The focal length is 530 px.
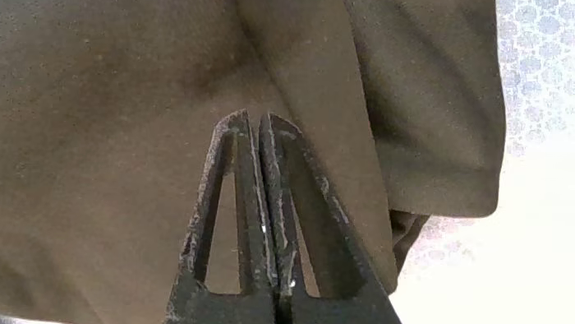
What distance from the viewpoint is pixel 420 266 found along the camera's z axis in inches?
9.29

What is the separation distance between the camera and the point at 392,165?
165mm

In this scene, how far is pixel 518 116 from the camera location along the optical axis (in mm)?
197

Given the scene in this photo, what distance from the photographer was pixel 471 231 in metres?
0.223
